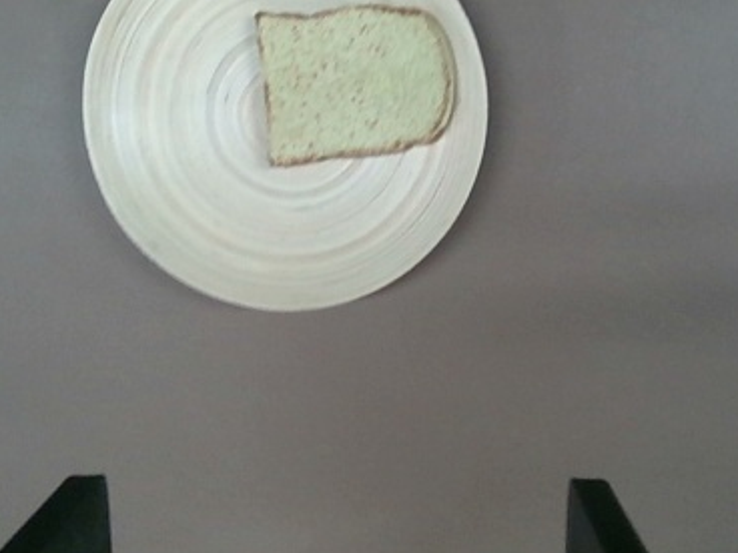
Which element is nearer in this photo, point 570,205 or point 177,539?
point 570,205

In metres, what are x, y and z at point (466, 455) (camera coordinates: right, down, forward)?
(0.081, 0.148, 0.653)

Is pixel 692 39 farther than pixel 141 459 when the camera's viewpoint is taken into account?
No

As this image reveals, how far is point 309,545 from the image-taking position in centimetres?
66.8

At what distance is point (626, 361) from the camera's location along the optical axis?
25.06 inches

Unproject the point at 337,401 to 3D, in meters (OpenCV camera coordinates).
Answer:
(-0.025, 0.102, 0.649)

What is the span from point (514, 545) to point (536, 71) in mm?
394

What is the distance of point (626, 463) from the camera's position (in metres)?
0.650

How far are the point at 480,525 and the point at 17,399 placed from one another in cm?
39.9

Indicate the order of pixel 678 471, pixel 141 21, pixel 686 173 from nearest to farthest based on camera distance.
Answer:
pixel 141 21 → pixel 686 173 → pixel 678 471

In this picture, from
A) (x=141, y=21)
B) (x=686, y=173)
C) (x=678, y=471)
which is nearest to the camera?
(x=141, y=21)

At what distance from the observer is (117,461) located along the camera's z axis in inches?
25.97

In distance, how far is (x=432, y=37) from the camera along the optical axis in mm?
557

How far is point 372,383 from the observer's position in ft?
2.120

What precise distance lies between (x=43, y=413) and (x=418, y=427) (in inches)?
12.22

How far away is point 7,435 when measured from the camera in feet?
2.157

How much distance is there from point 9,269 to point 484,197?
389mm

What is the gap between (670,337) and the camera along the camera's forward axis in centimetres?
63.2

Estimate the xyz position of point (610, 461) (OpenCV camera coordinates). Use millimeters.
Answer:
(201, 154, 650)

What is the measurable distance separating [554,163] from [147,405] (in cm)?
38.7

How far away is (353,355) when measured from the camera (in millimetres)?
644

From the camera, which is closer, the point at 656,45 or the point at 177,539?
the point at 656,45

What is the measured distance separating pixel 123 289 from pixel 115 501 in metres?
0.180
